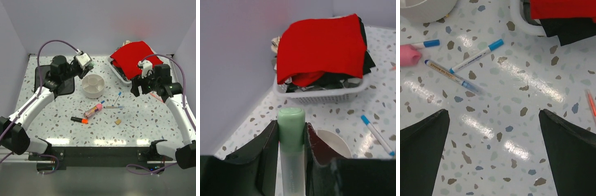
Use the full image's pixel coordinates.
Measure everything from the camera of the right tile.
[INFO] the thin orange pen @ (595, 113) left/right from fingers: Right: 19.7 cm
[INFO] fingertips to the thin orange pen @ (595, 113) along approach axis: 10.5 cm
